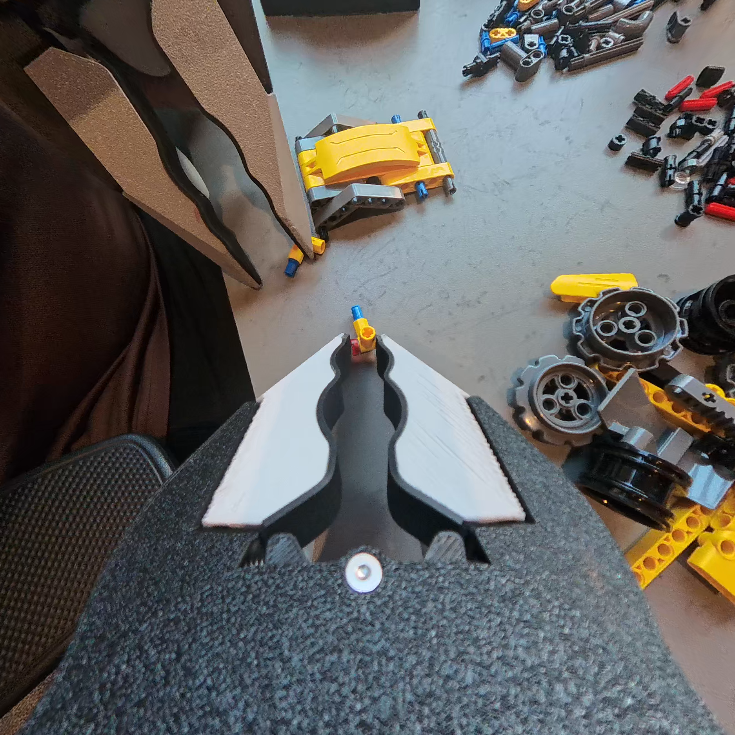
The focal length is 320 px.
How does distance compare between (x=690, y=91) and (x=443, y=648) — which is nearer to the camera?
(x=443, y=648)

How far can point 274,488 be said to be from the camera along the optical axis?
6.9 centimetres

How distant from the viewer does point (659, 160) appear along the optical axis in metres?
0.165

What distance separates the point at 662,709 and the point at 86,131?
0.691 ft

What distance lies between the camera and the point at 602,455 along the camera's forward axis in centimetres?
12.2

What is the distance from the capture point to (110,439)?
16.5 cm

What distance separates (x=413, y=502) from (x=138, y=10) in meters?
0.195

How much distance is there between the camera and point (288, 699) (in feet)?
0.127

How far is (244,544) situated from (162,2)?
0.166 meters

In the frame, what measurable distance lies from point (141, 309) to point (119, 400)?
7.7 centimetres

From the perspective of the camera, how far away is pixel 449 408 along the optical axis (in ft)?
0.304

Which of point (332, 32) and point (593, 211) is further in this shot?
point (332, 32)

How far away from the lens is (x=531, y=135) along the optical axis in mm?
181

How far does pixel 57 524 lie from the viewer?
0.485 feet

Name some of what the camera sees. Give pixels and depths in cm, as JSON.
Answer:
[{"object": "blue pin", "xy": [357, 313], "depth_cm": 15.6}]

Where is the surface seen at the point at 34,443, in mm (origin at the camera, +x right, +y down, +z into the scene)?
(-224, 51, 211)

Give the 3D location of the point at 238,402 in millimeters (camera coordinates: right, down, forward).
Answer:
(-106, 30, 260)

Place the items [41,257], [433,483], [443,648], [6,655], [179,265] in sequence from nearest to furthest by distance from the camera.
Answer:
[443,648], [433,483], [6,655], [41,257], [179,265]
